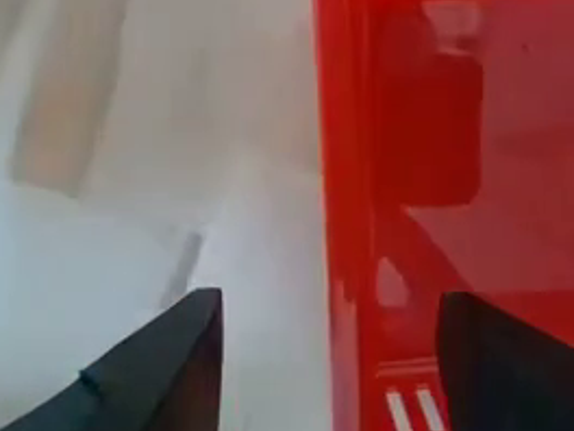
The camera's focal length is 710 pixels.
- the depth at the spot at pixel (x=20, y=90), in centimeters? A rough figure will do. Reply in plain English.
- The camera sees the spot at pixel (x=20, y=90) at a depth of 15cm.
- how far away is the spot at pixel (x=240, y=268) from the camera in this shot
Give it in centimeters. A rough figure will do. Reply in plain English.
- In camera coordinates, the spot at pixel (x=240, y=268) has a depth of 17cm.
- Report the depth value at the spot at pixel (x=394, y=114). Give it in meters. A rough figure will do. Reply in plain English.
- The spot at pixel (x=394, y=114) is at a depth of 0.16m.
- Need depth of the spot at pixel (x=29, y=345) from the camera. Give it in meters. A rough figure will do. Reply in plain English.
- In this image, the depth of the spot at pixel (x=29, y=345) is roughly 0.17m.
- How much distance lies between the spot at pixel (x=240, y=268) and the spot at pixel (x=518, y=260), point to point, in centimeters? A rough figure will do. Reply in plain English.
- The spot at pixel (x=240, y=268) and the spot at pixel (x=518, y=260) are 7cm apart.
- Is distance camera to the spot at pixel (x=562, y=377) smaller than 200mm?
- yes
